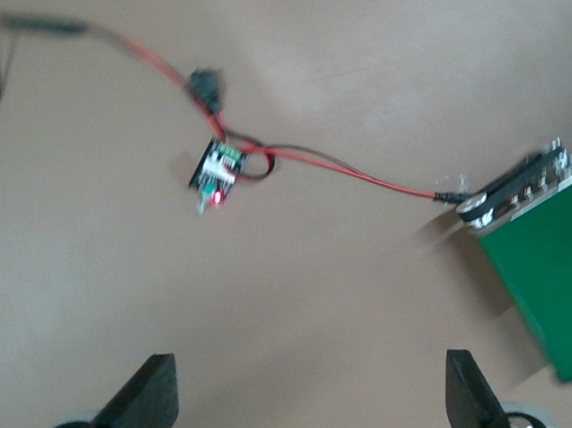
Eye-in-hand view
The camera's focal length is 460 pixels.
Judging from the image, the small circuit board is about 6.6 centimeters long.
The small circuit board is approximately 3.5 centimeters in width.
